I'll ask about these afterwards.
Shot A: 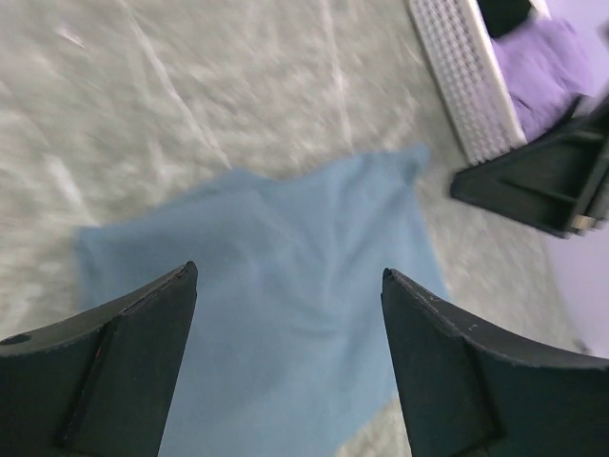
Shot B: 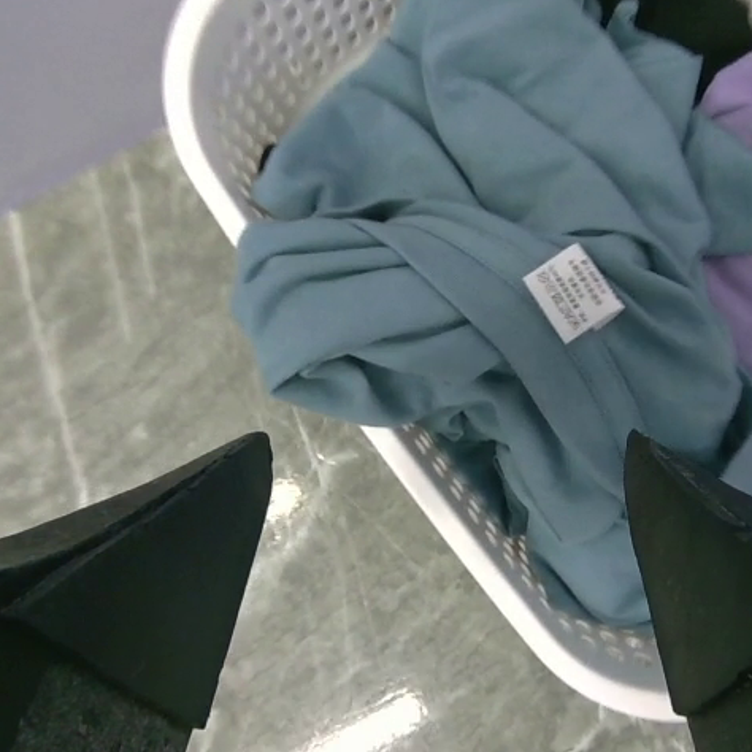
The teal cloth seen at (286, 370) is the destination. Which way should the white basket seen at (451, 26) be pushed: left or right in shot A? left
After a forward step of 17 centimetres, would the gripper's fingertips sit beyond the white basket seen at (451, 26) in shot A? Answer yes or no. No
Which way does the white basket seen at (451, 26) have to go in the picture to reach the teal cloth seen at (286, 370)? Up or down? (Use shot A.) down
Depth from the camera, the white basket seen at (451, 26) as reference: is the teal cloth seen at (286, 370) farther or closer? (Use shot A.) closer
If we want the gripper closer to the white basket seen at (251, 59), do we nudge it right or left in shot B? left
